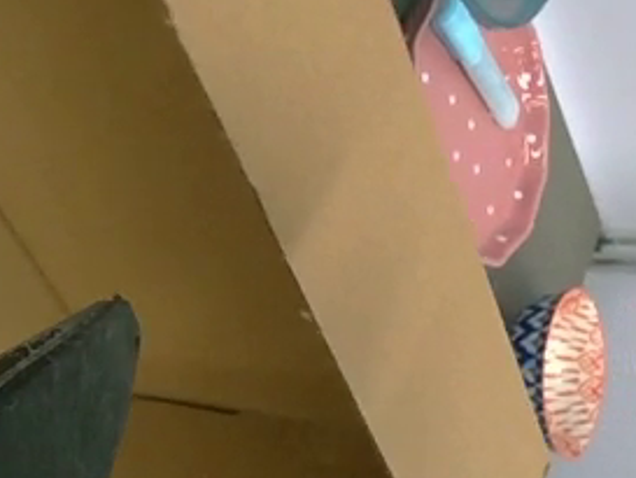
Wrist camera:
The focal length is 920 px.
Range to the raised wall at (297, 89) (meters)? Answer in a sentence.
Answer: The camera sees the raised wall at (297, 89) at a depth of 0.168 meters.
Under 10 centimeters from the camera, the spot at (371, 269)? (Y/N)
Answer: N
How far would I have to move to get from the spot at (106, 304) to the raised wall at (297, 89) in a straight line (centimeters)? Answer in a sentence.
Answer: The distance from the spot at (106, 304) to the raised wall at (297, 89) is 5.3 centimeters.
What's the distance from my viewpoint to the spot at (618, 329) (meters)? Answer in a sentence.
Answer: The camera sees the spot at (618, 329) at a depth of 0.800 meters.
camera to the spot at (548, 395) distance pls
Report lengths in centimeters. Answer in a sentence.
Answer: Looking through the camera, the spot at (548, 395) is about 58.2 centimeters away.
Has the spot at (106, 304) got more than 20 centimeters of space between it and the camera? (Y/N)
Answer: N
